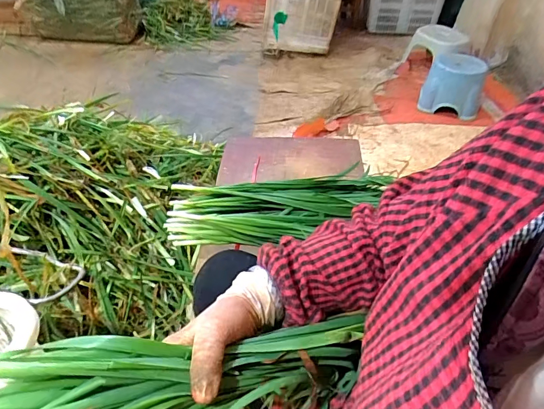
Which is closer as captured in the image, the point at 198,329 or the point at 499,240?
the point at 499,240

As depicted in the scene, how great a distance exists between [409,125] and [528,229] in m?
1.609

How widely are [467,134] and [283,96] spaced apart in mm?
921

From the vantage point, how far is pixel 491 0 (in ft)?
6.050

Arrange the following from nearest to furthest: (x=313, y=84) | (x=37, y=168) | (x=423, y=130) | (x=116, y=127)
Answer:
1. (x=37, y=168)
2. (x=116, y=127)
3. (x=423, y=130)
4. (x=313, y=84)

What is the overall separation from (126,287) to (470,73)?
1698mm

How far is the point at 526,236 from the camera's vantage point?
19.4 cm

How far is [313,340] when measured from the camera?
1.166 ft

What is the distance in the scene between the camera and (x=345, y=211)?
0.761 meters

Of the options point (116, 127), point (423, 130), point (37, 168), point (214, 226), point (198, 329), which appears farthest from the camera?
point (423, 130)

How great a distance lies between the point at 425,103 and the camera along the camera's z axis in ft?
5.752

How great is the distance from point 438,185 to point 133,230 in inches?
29.29

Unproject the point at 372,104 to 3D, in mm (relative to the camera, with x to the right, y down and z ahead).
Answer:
(498, -495, 1901)

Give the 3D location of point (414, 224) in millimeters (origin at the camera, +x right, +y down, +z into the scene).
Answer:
(120, 17, 324)

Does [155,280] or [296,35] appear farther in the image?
[296,35]

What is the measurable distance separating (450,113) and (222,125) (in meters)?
1.047

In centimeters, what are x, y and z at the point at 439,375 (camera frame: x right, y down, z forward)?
(9.0, 9.2, 20.7)

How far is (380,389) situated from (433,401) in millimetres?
61

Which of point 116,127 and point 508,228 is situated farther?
point 116,127

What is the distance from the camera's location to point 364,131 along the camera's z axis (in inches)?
66.79

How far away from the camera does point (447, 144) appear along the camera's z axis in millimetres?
1606

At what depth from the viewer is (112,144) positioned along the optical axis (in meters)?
0.941

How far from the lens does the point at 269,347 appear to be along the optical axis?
13.50 inches
